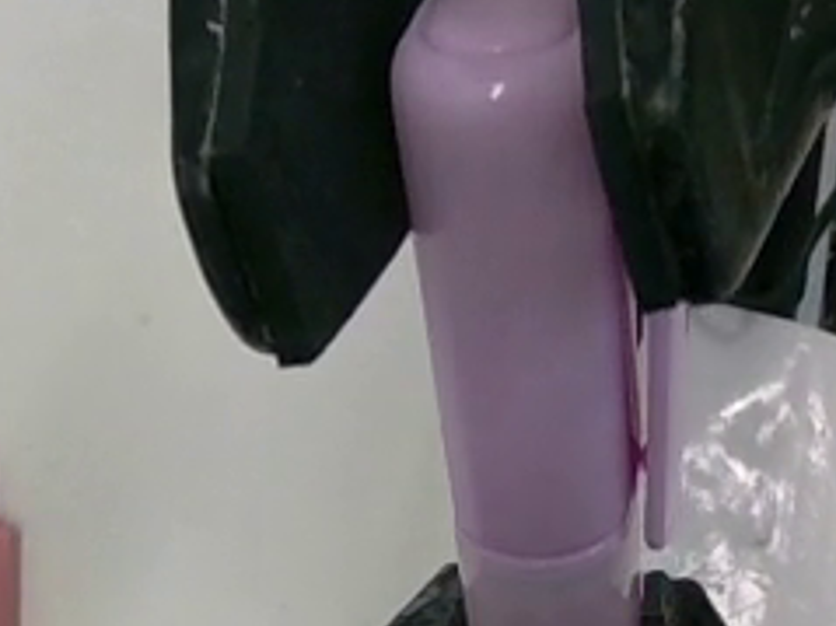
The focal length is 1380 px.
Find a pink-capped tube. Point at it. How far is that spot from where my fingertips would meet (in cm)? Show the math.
Where the fingertips would meet: at (566, 596), depth ≈ 14.9 cm
Pink-capped tube: at (526, 292), depth ≈ 9.4 cm
Forward = object depth - fingertip depth = 9.4 - 14.9 = -5.5 cm
Right of the fingertips ≈ 0.0 cm
Down from the fingertips ≈ -2.7 cm
Total distance = sqrt(forward^2 + right^2 + down^2) = sqrt((-5.5)^2 + 0.0^2 + (-2.7)^2) = 6.1 cm
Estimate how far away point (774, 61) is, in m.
0.09
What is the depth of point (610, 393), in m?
0.10
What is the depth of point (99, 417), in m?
0.47
